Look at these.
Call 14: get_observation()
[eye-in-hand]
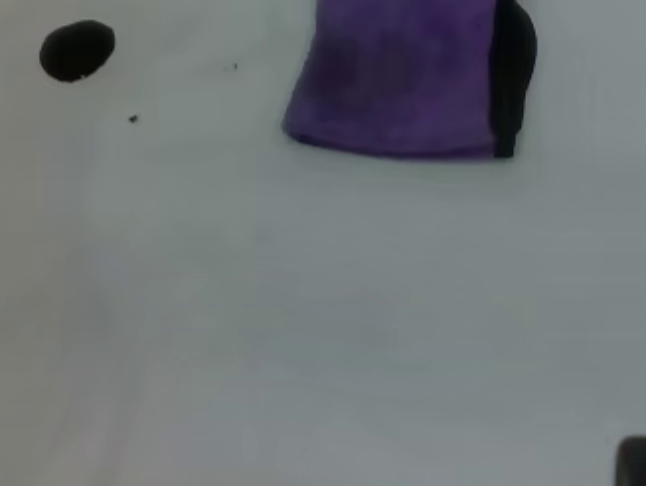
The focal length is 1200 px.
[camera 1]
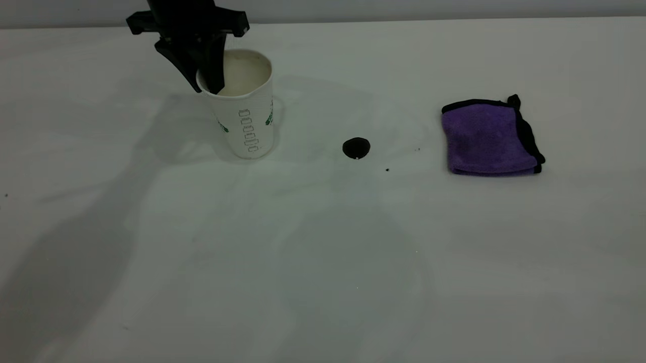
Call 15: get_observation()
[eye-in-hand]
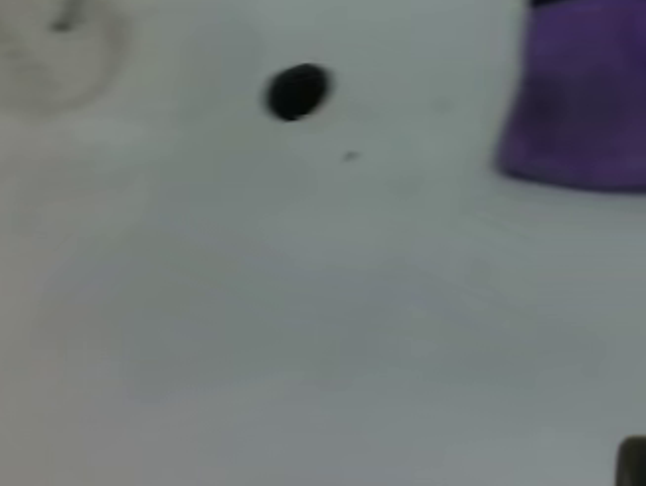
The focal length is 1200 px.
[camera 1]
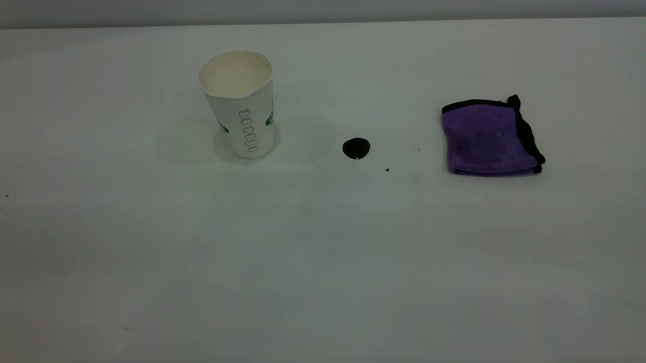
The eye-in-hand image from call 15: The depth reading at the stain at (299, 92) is 0.456 metres.
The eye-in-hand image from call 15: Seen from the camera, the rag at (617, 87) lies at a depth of 0.411 metres.
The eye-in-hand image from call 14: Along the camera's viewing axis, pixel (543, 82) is 0.574 metres out.
